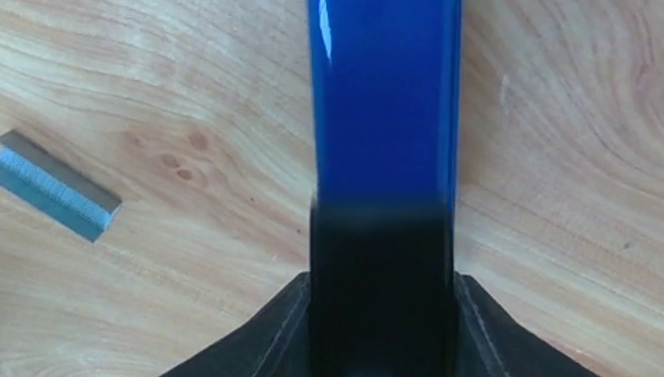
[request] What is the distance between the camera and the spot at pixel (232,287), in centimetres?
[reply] about 19.5 centimetres
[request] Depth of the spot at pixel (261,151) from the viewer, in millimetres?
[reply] about 173 millimetres
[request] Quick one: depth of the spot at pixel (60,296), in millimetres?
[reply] about 205 millimetres
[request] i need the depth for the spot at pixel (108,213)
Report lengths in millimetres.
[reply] about 185 millimetres
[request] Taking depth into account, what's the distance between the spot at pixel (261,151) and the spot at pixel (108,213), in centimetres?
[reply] about 5.0 centimetres
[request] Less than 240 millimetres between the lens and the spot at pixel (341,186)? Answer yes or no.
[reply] yes
